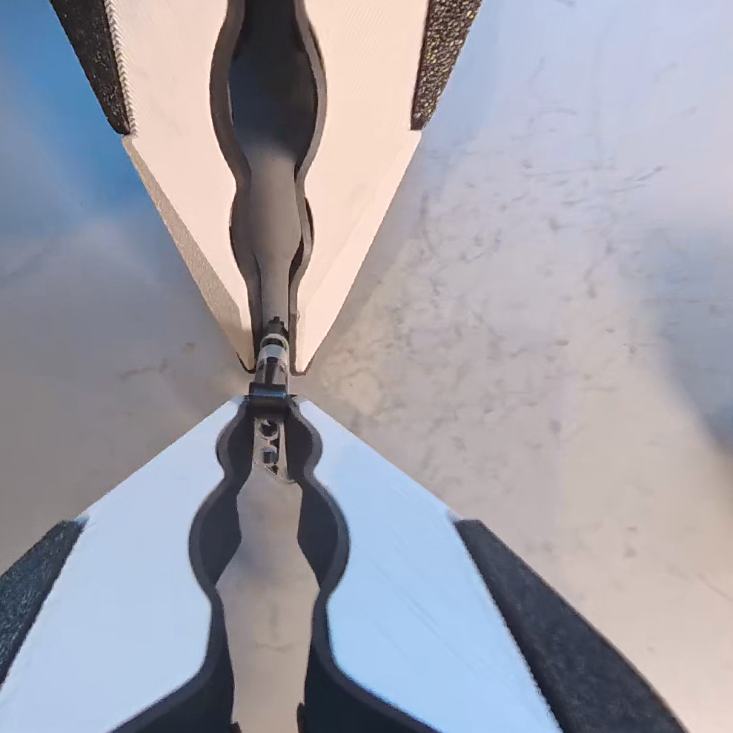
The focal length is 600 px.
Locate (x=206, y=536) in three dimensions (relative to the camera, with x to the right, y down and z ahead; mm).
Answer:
(-26, 28, 89)

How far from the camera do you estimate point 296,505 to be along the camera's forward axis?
168mm

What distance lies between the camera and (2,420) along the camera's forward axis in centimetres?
16.8

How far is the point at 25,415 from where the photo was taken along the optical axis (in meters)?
0.169

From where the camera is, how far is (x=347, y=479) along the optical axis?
0.339ft

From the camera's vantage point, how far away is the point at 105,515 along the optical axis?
0.088 meters

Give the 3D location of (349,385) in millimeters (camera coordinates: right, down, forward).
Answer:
(-7, 8, 180)

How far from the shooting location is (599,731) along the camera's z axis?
6.4cm

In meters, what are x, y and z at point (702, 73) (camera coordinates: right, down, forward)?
(0.097, -0.083, 0.214)

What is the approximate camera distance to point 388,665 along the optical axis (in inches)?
2.68

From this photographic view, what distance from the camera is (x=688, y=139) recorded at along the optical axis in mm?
208

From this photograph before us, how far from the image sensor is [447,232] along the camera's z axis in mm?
195
